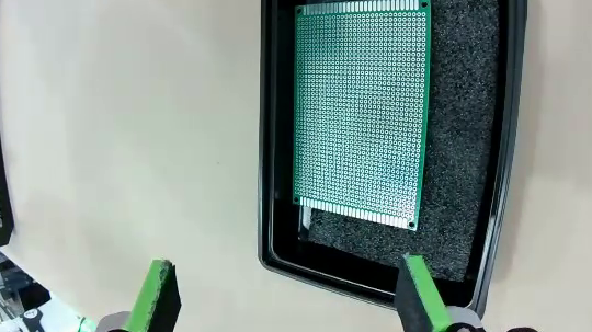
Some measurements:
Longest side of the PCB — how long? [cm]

12.1 cm

